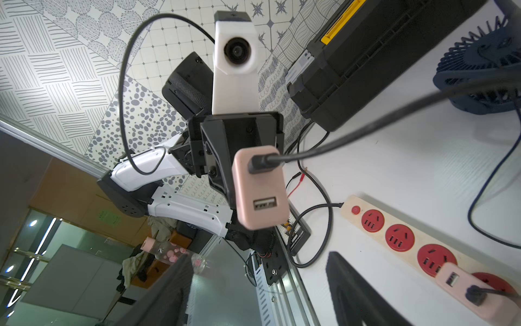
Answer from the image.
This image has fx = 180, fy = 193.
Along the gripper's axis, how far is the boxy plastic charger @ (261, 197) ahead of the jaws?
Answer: 0.6 in
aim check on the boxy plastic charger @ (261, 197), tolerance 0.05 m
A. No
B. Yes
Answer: B
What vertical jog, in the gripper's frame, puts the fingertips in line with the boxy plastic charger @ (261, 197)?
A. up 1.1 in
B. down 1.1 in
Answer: A
